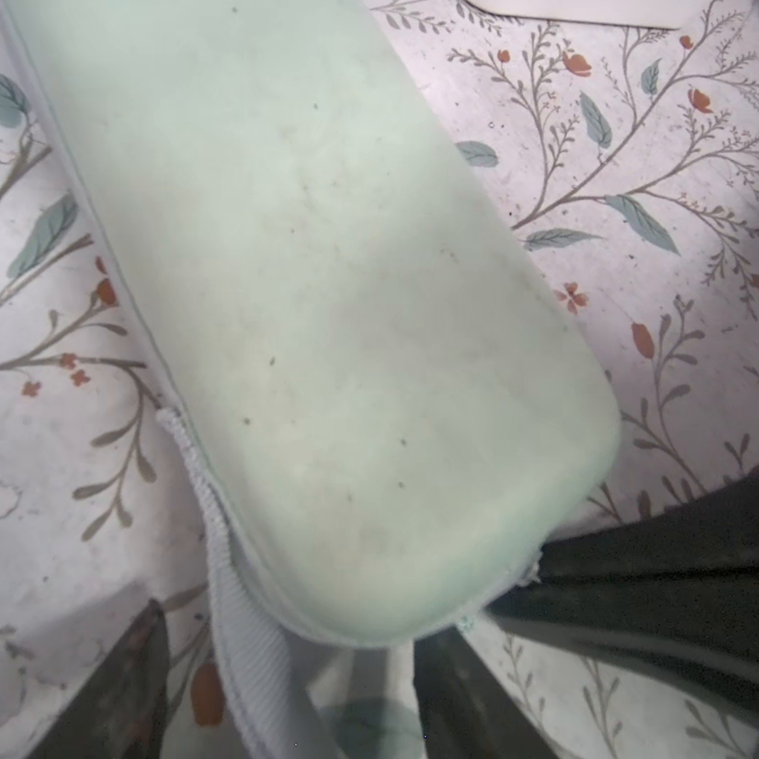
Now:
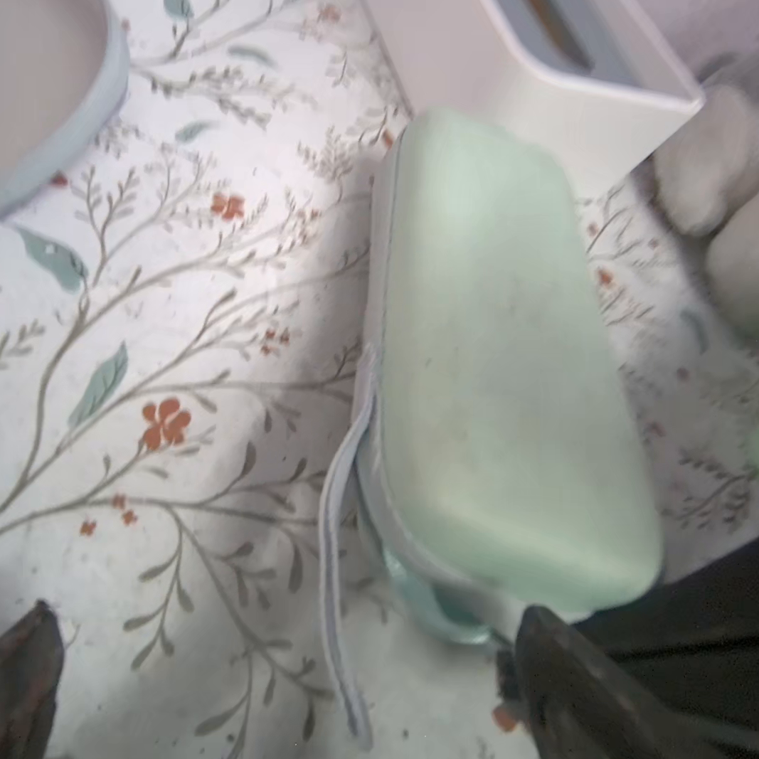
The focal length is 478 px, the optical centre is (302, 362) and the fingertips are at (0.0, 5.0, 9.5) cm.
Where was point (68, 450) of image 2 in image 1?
[7, 304]
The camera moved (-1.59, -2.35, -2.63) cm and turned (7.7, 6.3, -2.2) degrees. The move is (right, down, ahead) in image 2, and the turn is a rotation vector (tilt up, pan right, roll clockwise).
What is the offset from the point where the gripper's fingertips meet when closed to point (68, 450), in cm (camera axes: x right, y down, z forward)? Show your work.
Same point in image 1: (7, 304)
Lens distortion: small
With the camera's turn undone = (7, 304) rotated by (-7.7, -6.3, 2.2) degrees = (-66, 353)
Parallax in x = -66 − 68 = -134 px
Pixels from centre = -66 − 302 = -368 px
Depth = (focal length × move right − pixels from centre × move ahead) ÷ parallax = (478 × (-1.59) − (-368) × (-2.63)) ÷ (-134) = (-760.02 − 967.84) ÷ (-134) = -1727.86 ÷ (-134) = 12.9 cm
Right of the camera ≈ -6.3 cm
Down from the camera ≈ 2.2 cm
Offset = (right, down, depth) − fingertips = (-6.3, 2.2, 12.9) − (0.0, 5.0, 9.5) = (-6.3, -2.8, 3.4) cm
If I closed now, would that point be between the fingertips? no
